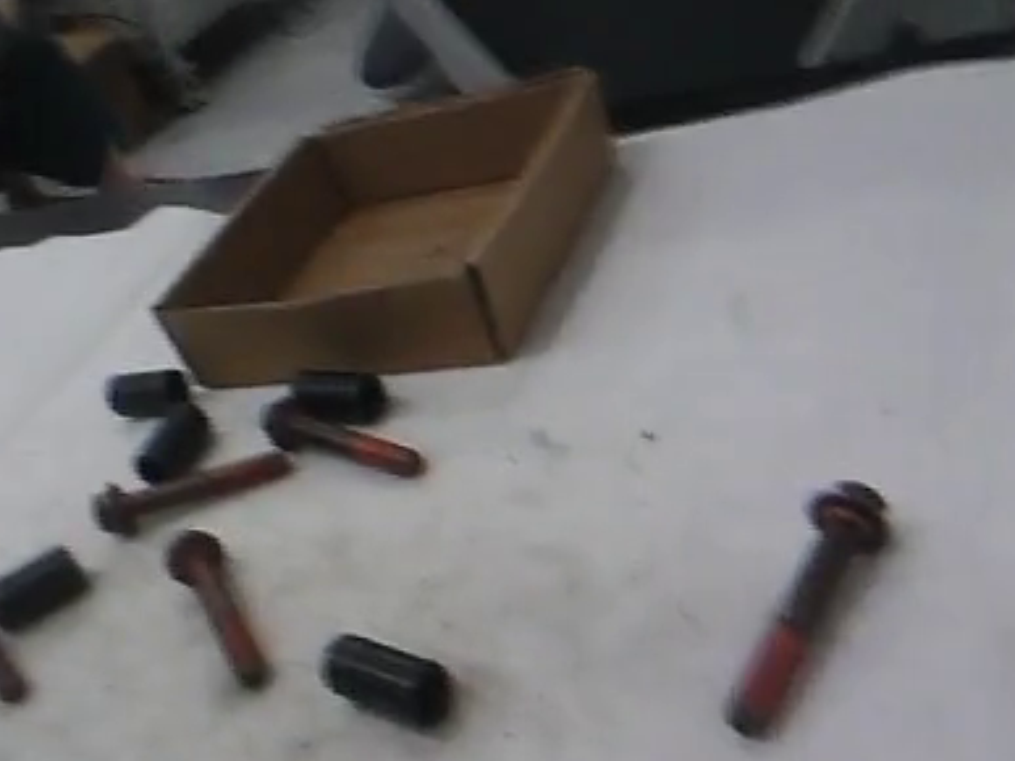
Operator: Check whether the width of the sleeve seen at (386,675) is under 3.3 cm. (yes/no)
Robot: Yes.
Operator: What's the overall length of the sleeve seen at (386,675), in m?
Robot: It's about 0.04 m long.
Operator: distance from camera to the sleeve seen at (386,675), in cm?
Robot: Depth: 35 cm.
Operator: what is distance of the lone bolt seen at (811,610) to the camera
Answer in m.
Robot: Roughly 0.32 m from the viewpoint.
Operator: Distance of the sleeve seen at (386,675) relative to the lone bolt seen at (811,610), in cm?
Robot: Straight line: 11 cm.
